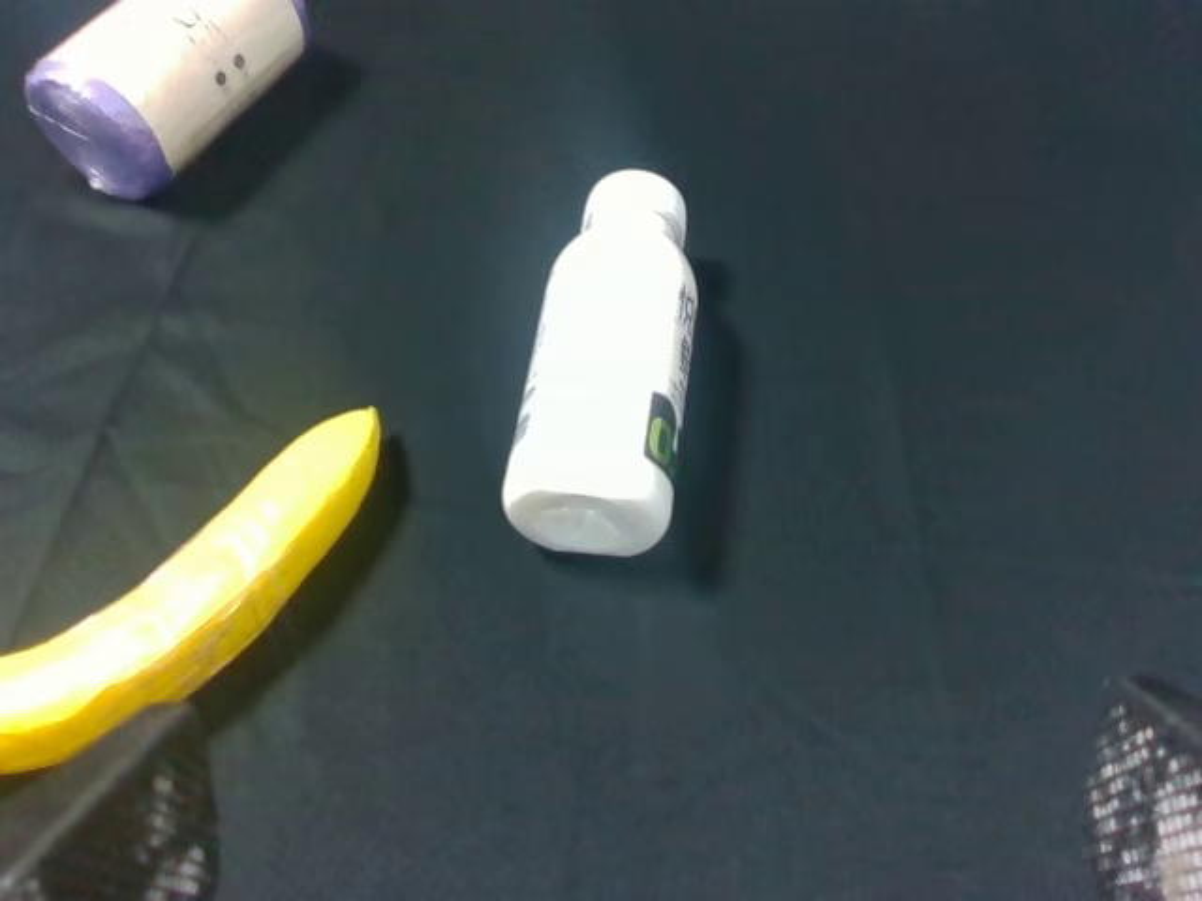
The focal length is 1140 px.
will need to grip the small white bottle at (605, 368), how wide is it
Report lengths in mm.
Roughly 58 millimetres.
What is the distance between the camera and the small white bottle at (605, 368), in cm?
The depth is 39.8 centimetres.
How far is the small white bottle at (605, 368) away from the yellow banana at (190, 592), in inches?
About 6.0 inches, straight-line.
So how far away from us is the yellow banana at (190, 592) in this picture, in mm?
Depth: 356 millimetres.
